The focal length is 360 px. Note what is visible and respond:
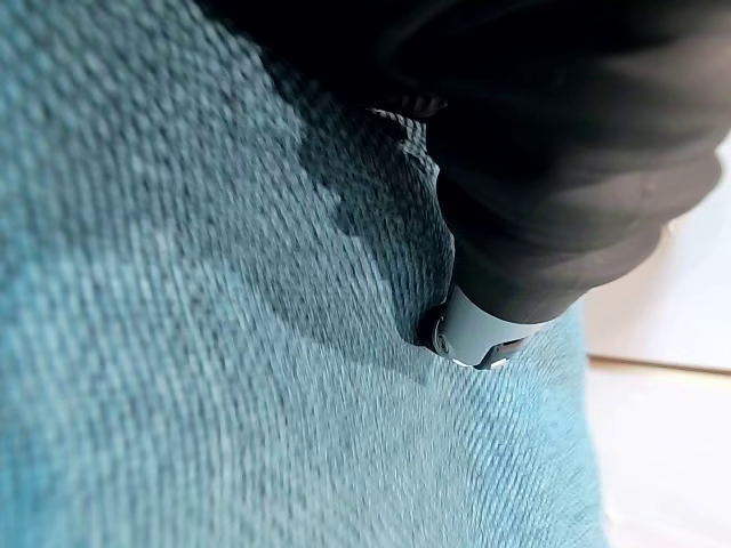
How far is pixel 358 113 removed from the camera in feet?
0.250

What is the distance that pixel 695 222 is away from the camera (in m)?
0.646

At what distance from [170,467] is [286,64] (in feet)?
0.250

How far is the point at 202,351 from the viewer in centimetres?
6.3

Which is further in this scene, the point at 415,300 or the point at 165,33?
the point at 415,300

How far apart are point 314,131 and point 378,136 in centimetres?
1.4

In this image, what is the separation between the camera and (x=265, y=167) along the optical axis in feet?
0.227

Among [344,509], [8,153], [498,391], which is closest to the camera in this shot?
[8,153]

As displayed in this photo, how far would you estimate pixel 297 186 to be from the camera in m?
0.073

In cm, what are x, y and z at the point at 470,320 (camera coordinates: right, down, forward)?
(2.1, 0.6, 7.7)

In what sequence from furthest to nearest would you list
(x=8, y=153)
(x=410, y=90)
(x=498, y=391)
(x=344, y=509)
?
(x=498, y=391) → (x=344, y=509) → (x=410, y=90) → (x=8, y=153)

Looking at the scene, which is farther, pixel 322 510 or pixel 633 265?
pixel 322 510

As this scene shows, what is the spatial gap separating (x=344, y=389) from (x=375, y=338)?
0.56 inches

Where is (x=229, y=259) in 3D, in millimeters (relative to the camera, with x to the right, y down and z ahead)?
(-27, -6, 66)

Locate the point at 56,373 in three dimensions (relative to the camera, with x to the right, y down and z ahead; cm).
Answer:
(-4.5, 1.1, 5.1)

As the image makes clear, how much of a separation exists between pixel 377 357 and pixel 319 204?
39mm

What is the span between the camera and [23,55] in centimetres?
4.6

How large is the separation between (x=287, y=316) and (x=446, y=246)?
4.6 centimetres

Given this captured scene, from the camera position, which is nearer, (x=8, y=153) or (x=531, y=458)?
(x=8, y=153)

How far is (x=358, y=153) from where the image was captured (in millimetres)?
76

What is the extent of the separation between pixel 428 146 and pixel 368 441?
0.231 ft

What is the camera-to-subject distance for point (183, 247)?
61 millimetres

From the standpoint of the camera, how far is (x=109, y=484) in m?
0.051
